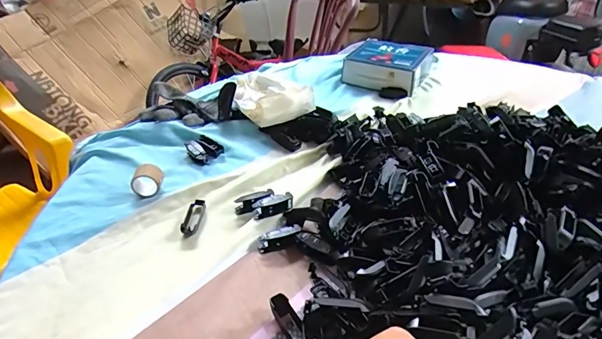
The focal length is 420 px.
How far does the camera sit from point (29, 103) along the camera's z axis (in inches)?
78.66

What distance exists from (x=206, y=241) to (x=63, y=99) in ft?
6.122

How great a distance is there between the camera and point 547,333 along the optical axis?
1.024 feet

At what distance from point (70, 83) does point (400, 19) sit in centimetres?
193.9

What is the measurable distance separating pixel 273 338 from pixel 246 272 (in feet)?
0.250

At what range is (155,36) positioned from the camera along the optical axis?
2.309 meters

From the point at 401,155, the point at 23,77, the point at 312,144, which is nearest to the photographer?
the point at 401,155

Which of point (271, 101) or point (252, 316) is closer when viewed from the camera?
point (252, 316)

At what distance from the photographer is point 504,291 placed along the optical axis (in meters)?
0.356

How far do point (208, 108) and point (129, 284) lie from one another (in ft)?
1.093

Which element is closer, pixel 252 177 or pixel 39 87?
pixel 252 177

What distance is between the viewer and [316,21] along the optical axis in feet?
5.817

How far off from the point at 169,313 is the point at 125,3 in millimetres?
2283

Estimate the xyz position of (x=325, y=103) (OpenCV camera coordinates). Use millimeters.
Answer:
(45, -119, 745)

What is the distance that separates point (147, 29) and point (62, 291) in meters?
2.194

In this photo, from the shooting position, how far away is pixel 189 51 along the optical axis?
233.1 cm

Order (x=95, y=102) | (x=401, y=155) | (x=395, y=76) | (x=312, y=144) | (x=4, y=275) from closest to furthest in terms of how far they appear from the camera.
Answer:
(x=4, y=275) < (x=401, y=155) < (x=312, y=144) < (x=395, y=76) < (x=95, y=102)

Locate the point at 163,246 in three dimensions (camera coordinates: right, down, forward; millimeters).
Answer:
(-147, 82, 445)

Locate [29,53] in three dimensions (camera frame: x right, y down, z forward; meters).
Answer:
(-1.477, -0.632, 2.260)

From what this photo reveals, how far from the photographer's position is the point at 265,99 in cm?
62.4

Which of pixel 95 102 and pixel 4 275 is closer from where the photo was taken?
pixel 4 275

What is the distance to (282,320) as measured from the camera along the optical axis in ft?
1.209

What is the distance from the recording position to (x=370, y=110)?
0.720 m
